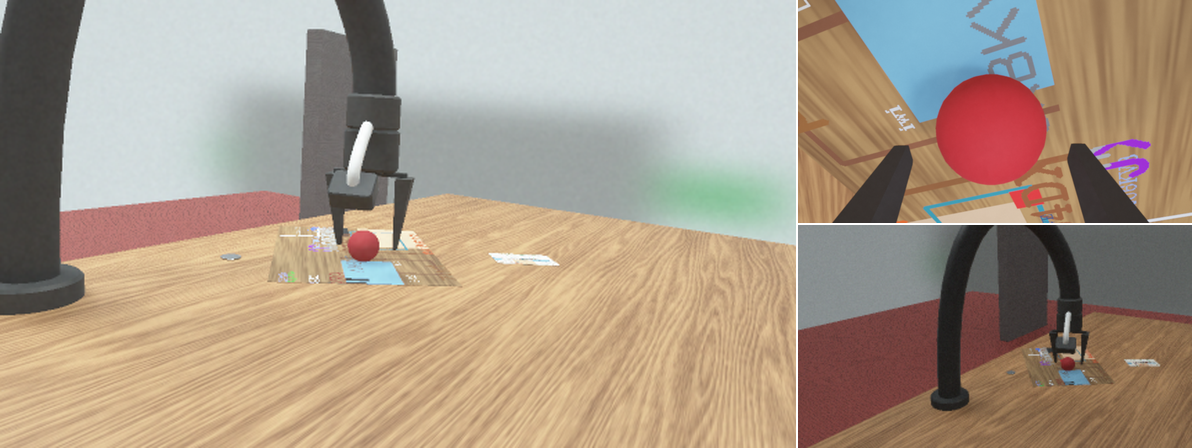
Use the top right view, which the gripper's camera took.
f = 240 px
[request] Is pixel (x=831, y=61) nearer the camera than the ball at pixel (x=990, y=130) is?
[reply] nope
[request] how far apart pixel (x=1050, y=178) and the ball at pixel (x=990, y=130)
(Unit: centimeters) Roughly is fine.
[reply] around 8 cm
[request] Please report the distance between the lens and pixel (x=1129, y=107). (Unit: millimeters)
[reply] around 107 mm
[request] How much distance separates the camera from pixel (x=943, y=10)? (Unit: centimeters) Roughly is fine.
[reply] around 8 cm
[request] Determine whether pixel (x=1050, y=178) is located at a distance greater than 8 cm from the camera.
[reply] yep
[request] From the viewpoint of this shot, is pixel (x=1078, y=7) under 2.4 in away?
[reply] nope
